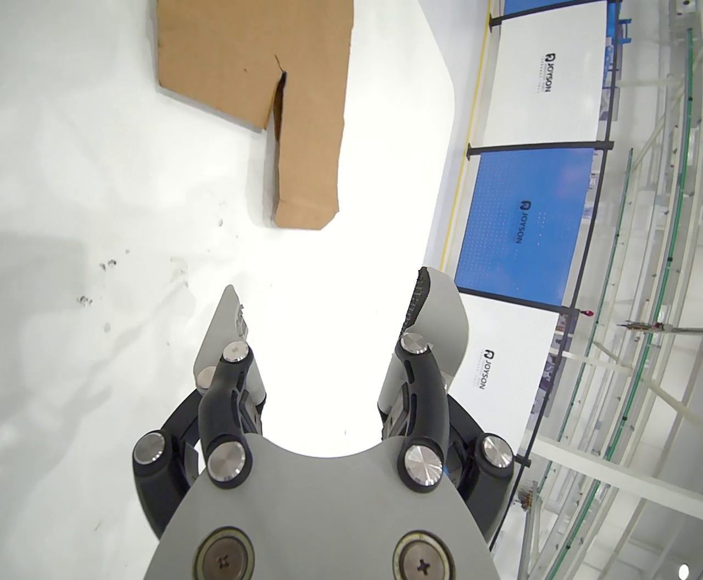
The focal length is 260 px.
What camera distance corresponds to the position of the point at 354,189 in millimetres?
277

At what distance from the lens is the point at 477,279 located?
2356 millimetres

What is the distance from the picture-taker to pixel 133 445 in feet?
0.525

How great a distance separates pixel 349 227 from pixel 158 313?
0.620 ft

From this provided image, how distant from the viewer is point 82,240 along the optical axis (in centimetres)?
12.6

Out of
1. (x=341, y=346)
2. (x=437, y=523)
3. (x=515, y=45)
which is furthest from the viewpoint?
(x=515, y=45)

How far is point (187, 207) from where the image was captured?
159 millimetres

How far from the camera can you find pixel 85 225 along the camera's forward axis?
12.5 centimetres

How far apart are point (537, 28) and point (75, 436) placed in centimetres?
365.1

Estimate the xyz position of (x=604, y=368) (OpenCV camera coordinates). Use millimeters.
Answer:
(3052, 975, 2653)

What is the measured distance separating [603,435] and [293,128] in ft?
14.105

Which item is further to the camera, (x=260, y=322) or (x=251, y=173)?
(x=260, y=322)

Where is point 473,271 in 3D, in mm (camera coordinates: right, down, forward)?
(1290, -90, 2390)

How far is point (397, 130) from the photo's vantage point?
0.320 meters

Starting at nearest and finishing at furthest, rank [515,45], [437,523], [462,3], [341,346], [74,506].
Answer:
[437,523]
[74,506]
[341,346]
[462,3]
[515,45]

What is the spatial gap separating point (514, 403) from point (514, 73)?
2909 millimetres

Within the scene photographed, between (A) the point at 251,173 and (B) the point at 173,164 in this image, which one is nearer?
(B) the point at 173,164

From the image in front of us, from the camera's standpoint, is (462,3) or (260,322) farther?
(462,3)

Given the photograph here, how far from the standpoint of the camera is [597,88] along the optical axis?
1.823 metres

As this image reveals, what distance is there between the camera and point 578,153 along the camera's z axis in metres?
1.919

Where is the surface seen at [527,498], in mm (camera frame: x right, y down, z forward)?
(2403, 2671, 2931)

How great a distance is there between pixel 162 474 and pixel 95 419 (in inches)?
4.73

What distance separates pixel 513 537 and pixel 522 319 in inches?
123.21
